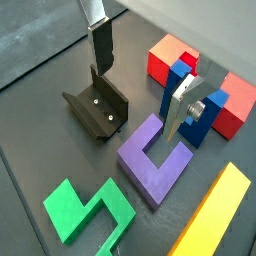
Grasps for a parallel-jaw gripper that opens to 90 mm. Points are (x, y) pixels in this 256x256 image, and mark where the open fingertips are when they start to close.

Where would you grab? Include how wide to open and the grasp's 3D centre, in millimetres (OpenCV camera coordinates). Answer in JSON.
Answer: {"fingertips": [[123, 133], [158, 159]], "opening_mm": 82, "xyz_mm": [30, 28, 317]}

